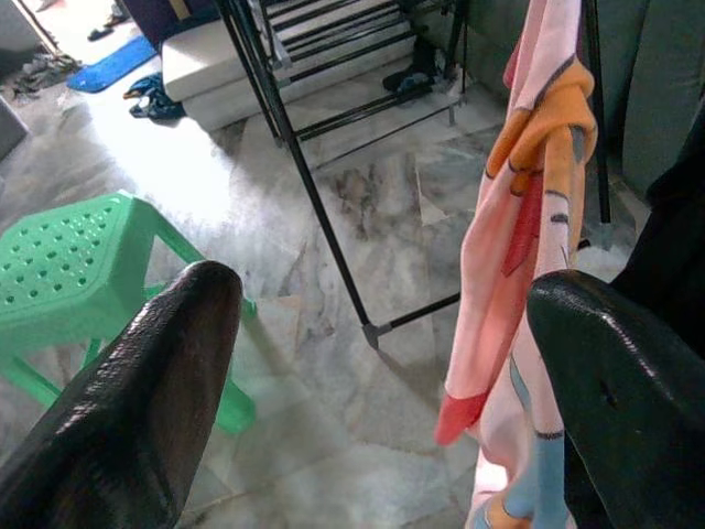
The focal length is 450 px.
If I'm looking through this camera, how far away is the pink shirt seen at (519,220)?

21.7 cm

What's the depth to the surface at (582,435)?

8.1 cm

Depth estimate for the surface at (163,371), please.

6.3 cm

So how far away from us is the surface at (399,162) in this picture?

117.5 cm

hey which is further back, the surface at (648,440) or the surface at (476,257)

The surface at (476,257)

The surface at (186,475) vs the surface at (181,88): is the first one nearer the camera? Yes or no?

Yes

